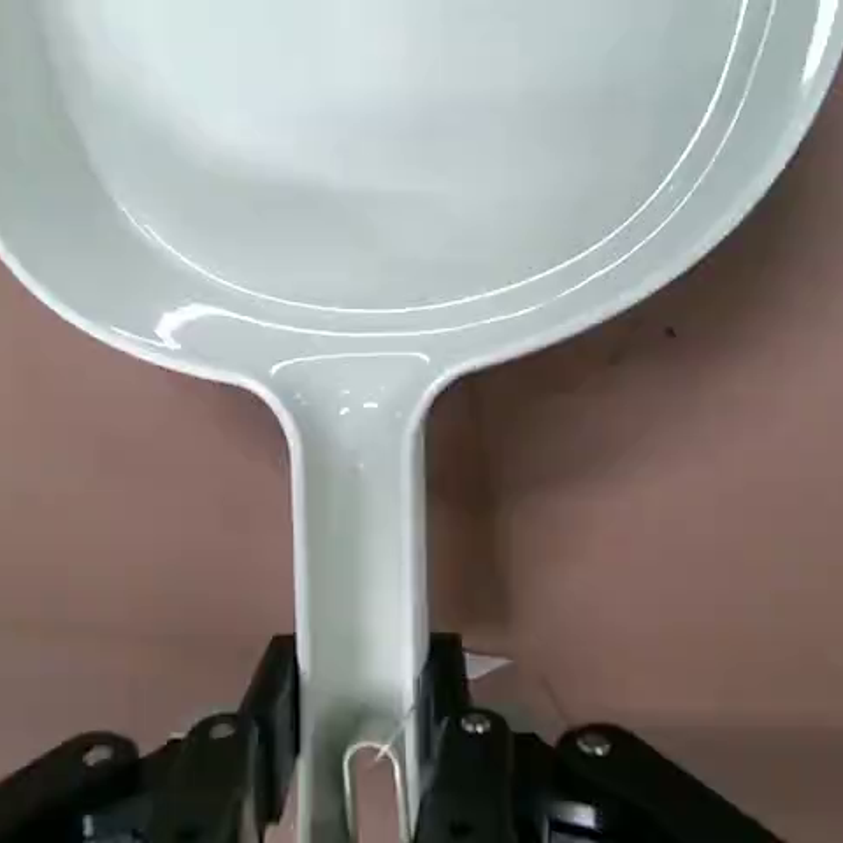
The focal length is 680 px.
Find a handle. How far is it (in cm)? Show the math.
Position in the image: (357, 408)
Edges: (353, 356), (374, 743)
Apparent span = √((374 - 353)² + (743 - 356)²) = 388 px
True span ≈ 8.9 cm
Distance from the camera = focal length × true span / apparent span = 680 × 8.9 / 388 = 15.6 cm
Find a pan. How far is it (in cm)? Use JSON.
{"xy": [329, 206], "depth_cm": 21.2}
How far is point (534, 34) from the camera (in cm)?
19.6
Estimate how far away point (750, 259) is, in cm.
18.8
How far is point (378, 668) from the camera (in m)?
0.148
